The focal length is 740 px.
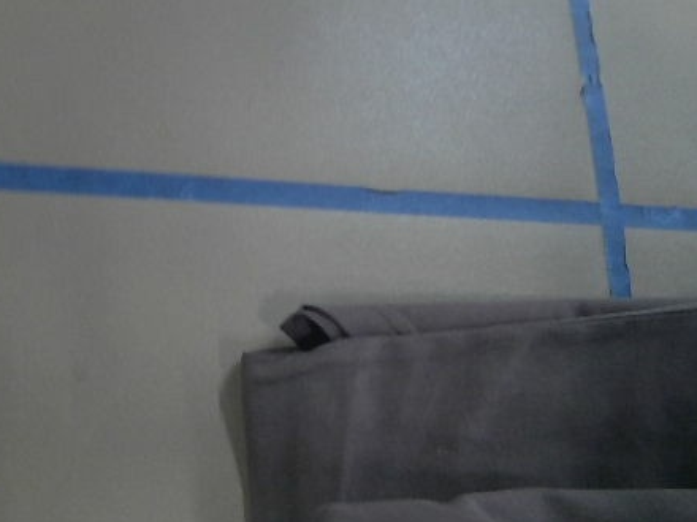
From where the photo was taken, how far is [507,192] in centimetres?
28.9

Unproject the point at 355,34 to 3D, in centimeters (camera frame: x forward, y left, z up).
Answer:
(29.2, -0.3, 8.9)

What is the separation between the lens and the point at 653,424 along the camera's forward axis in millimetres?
273

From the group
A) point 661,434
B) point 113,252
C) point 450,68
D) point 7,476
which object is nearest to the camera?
point 7,476

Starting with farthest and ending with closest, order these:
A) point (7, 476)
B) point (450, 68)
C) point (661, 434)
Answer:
1. point (450, 68)
2. point (661, 434)
3. point (7, 476)

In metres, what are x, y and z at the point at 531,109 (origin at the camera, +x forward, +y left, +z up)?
(0.303, -0.074, 0.061)

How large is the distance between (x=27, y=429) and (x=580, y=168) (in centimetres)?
22.6

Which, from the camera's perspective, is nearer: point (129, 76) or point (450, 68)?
point (129, 76)

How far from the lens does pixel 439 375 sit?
0.255m

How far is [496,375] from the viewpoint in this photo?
26.2cm

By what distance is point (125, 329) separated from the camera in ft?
0.781

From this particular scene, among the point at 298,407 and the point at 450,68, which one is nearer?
the point at 298,407

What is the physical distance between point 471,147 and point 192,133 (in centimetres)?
10.7

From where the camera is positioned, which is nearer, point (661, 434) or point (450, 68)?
point (661, 434)

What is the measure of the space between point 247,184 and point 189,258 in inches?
1.37

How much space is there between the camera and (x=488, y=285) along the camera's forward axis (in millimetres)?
275

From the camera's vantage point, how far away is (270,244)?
0.259 metres

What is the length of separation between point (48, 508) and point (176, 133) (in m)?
0.131

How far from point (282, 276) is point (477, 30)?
0.443 ft

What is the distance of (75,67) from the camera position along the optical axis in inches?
10.21

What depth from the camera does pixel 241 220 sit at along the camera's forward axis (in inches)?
10.18

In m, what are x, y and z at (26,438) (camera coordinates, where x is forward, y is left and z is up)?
(0.221, 0.099, -0.055)

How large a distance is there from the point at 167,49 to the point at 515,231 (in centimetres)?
14.6
